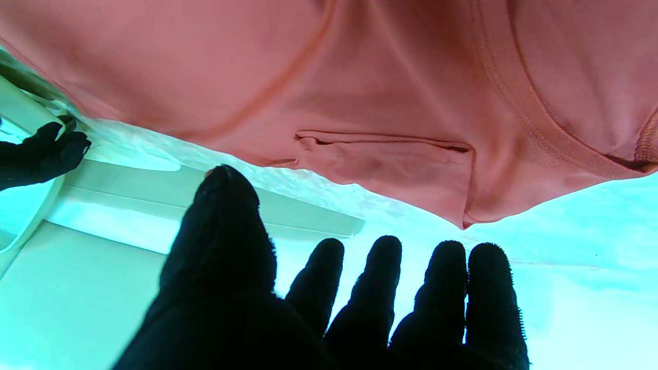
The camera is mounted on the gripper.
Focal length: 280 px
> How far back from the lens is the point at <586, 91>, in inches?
approx. 5.3 inches
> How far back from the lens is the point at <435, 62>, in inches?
approx. 5.9 inches
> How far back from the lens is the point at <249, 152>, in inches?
approx. 13.0 inches
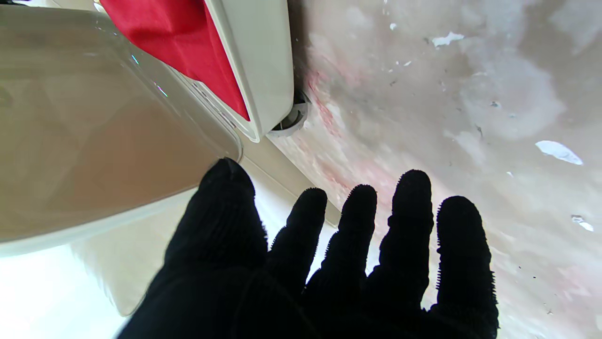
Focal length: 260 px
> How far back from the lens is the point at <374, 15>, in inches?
approx. 5.4 inches
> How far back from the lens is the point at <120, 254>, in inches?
approx. 14.8 inches
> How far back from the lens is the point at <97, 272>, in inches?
approx. 14.4 inches
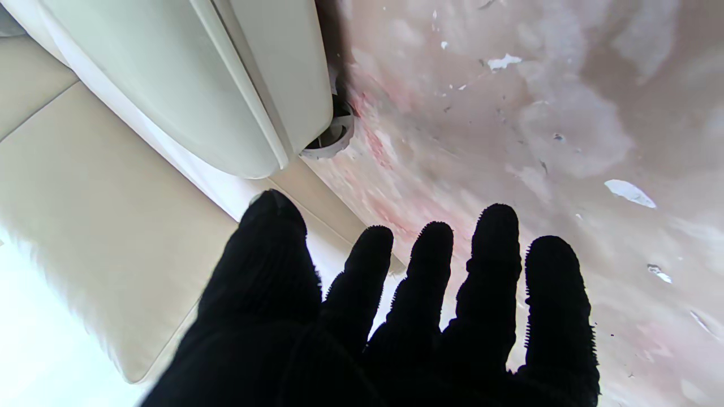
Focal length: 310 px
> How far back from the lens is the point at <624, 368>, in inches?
approx. 7.7 inches
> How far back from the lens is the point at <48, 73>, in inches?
approx. 19.5 inches
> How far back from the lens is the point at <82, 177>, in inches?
approx. 16.8 inches
